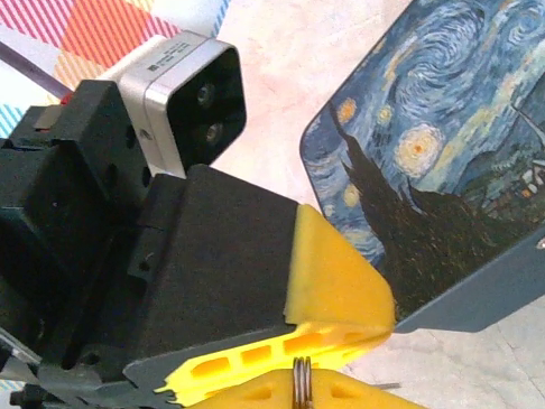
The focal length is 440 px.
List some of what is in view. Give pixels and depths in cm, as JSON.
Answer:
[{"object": "key", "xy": [301, 405], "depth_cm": 7.4}, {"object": "tin", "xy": [480, 147], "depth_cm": 16.3}]

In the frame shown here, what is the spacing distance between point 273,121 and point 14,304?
0.359 metres

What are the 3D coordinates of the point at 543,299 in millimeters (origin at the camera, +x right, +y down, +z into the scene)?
(128, 45, 199)

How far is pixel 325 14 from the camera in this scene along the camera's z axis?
40.2 centimetres

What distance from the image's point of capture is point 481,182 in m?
0.159

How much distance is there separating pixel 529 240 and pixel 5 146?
0.153 metres

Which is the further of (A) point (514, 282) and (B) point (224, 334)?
(A) point (514, 282)

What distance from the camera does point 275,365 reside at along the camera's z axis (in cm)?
11.2

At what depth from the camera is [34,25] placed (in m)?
0.553

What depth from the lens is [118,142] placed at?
12.0 centimetres

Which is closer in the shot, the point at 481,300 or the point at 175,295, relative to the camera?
the point at 175,295

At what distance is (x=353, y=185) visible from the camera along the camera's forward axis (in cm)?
21.3

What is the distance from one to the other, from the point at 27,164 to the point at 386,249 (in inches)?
5.50

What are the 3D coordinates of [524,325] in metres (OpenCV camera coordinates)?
(0.122, 0.059, 0.203)

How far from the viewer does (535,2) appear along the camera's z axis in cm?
15.8

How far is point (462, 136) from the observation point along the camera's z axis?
170 millimetres

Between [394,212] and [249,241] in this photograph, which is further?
[394,212]

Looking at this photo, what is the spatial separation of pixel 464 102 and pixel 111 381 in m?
0.157
